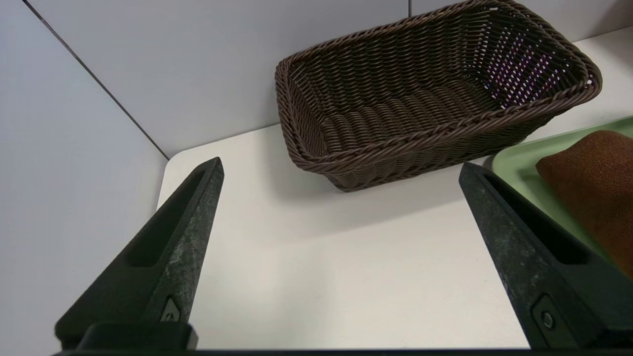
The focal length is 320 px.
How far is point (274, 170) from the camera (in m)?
0.44
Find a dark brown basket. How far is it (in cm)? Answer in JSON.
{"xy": [425, 99], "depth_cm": 43.7}
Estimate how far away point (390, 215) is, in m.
0.36
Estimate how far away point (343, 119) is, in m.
0.45
